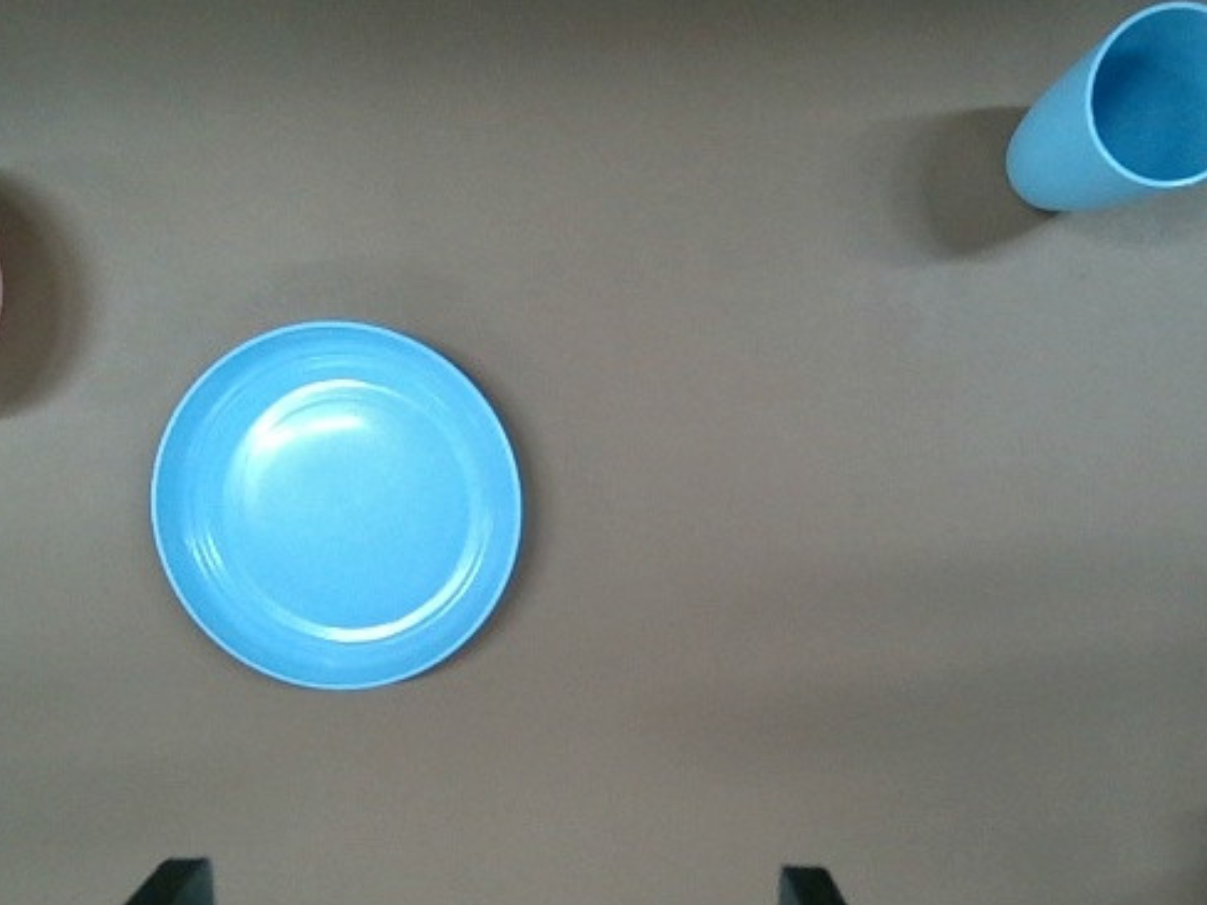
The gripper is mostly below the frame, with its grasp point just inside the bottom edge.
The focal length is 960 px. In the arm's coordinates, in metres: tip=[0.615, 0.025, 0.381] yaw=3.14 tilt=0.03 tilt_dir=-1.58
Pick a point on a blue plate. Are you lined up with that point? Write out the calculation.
Blue plate: pixel (333, 499)
Spot straight below the gripper: (543, 586)
Offset right in the image ~ -0.116 m
Offset up in the image ~ 0.052 m
Image right, in the arm's axes = (cos(yaw), sin(yaw)) = (cos(3.14), sin(3.14)) = (-1.000, 0.002)
Image up, in the arm's axes = (-sin(yaw), cos(yaw)) = (-0.002, -1.000)
Move = offset right * image right + offset up * image up = -0.116 * (-1.000, 0.002) + 0.052 * (-0.002, -1.000) = (0.116, -0.052) m
New position = tip + move = (0.615, 0.025) + (0.116, -0.052) = (0.731, -0.027) m
Distance to move = sqrt(0.116**2 + (-0.052)**2) = 0.127 m
Lined up (within 0.02 m)? 0.127 >= 0.02, so no
